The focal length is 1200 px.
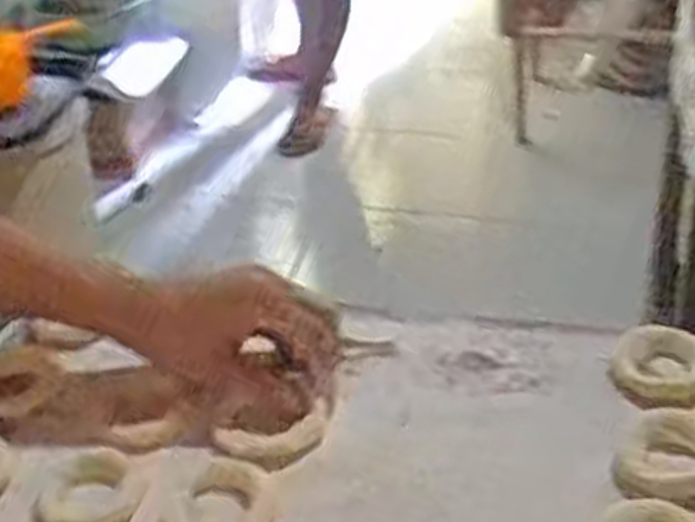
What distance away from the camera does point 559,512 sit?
0.689 m

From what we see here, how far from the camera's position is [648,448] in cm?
72.0

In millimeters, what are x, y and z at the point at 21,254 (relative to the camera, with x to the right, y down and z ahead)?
(-212, -4, 802)

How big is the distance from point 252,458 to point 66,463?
0.115 meters

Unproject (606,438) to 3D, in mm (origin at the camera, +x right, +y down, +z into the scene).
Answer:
(160, 110, 728)

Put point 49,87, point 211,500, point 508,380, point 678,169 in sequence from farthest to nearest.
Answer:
point 49,87, point 678,169, point 508,380, point 211,500

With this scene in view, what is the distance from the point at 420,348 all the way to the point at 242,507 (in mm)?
180

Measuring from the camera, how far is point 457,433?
2.492 ft

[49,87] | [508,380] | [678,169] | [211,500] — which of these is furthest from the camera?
[49,87]

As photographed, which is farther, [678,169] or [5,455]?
[678,169]

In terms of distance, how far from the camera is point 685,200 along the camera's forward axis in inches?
67.12

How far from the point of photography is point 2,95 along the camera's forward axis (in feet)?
8.978

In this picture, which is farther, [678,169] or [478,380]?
[678,169]

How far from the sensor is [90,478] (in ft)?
2.411

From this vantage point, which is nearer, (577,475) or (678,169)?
(577,475)

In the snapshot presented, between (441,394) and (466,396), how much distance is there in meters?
0.017

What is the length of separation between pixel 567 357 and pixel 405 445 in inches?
5.25

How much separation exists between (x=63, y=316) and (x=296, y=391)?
16.7cm

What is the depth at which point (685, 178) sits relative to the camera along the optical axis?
1.664 m

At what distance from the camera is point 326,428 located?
2.468ft

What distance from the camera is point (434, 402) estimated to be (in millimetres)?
781

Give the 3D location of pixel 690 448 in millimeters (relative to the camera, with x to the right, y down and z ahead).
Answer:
(212, 116, 722)

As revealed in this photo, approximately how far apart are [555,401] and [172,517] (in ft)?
0.834
